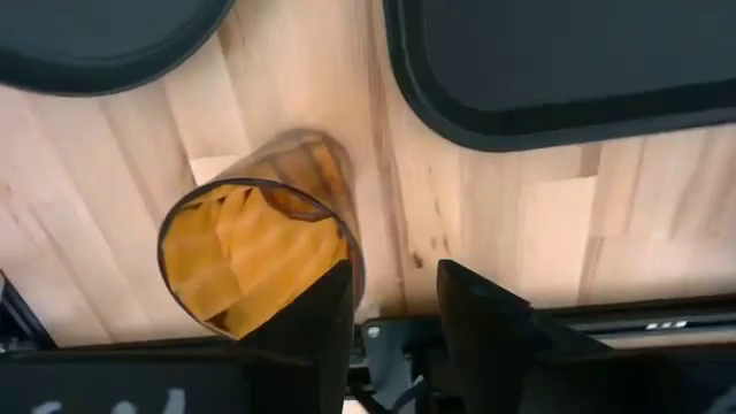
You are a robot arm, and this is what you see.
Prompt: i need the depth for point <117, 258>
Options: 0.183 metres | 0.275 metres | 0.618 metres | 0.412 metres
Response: 0.275 metres

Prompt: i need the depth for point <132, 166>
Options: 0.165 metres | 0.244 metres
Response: 0.244 metres

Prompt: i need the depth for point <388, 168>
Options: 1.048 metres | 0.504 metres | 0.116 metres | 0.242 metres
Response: 0.242 metres

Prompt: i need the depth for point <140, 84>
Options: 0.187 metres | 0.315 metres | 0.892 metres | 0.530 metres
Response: 0.187 metres

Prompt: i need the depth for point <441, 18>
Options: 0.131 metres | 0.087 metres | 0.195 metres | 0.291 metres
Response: 0.195 metres

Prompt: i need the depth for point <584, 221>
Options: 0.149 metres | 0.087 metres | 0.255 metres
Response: 0.255 metres

